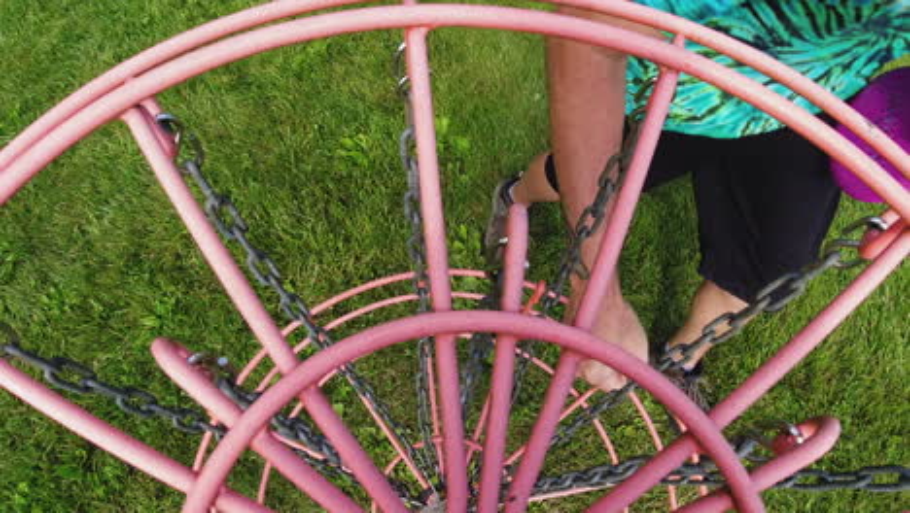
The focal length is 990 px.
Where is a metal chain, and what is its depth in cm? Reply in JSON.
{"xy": [269, 267], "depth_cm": 80.6}
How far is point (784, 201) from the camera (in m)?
1.10
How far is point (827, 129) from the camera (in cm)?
67.7
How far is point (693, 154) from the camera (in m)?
1.17
